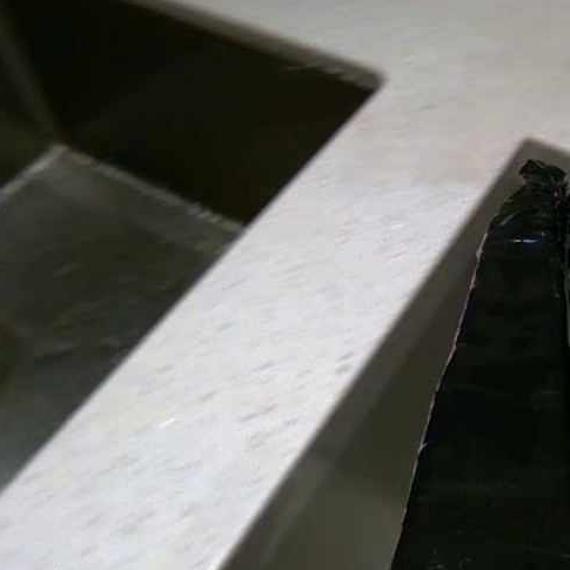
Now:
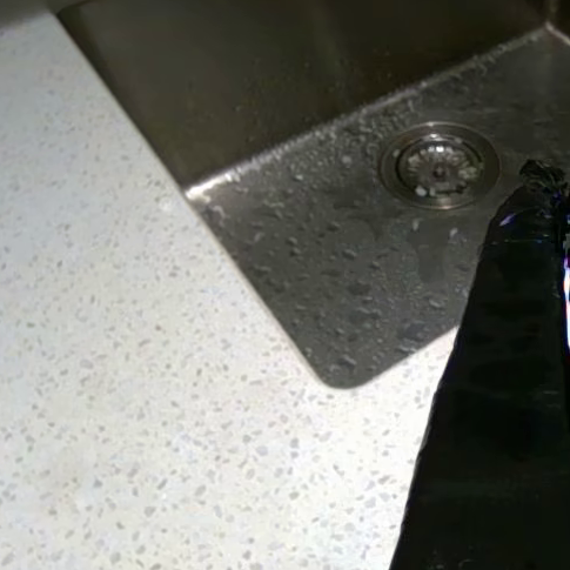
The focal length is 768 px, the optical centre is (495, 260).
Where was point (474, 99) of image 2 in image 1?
out of view
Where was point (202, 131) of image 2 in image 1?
out of view
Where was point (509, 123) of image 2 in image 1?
[21, 290]
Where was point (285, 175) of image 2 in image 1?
out of view
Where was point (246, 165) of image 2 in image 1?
out of view
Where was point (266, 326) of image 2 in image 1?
out of view
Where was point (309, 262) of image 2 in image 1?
out of view
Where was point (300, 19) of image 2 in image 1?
out of view
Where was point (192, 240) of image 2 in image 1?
out of view
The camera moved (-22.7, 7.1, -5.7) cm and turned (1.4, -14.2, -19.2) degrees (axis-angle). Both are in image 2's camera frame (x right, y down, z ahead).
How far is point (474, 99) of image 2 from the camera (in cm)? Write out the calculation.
Same point in image 1: out of view, so can't triangulate
Depth by eye ≈ 75.9 cm
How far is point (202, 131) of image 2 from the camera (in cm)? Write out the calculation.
Same point in image 1: out of view, so can't triangulate
Depth by eye ≈ 62.8 cm
